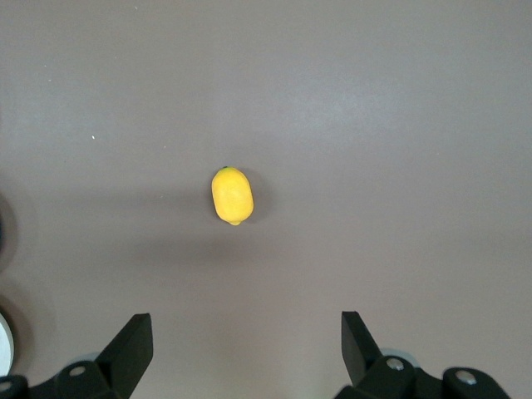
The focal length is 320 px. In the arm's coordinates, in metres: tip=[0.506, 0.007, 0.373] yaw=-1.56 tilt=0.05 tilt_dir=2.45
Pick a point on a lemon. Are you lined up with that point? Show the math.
Lemon: pixel (231, 189)
Spot straight below the gripper: (266, 202)
Offset right in the picture ≈ -0.050 m
Offset up in the picture ≈ 0.029 m
Picture right, in the arm's axes = (cos(yaw), sin(yaw)) = (cos(-1.56), sin(-1.56)) = (0.011, -1.000)
Picture up, in the arm's axes = (-sin(yaw), cos(yaw)) = (1.000, 0.011)
Move = offset right × picture right + offset up × picture up = -0.050 × (0.011, -1.000) + 0.029 × (1.000, 0.011) = (0.028, 0.050) m
Target = tip + move = (0.506, 0.007) + (0.028, 0.050) = (0.534, 0.057) m
Distance to move = √(0.028² + 0.050²) = 0.057 m
Lined up (within 0.02 m)? 0.057 ≥ 0.02, so no
